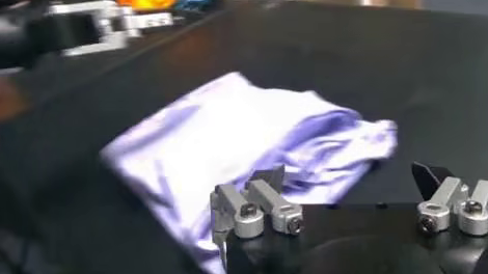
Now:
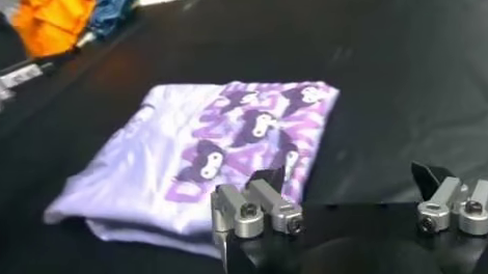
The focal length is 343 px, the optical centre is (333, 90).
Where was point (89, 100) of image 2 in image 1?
[160, 72]
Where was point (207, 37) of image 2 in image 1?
[283, 40]
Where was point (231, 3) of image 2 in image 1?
[313, 13]
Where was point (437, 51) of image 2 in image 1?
out of view
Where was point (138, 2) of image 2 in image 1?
out of view
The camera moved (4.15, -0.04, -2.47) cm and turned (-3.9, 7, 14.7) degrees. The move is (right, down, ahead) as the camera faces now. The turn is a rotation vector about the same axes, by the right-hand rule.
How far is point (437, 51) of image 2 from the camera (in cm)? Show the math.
Match in image 1: out of view, so can't triangulate
Depth ≈ 39.7 cm
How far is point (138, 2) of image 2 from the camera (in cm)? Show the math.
Match in image 1: out of view, so can't triangulate
Depth ≈ 94.2 cm
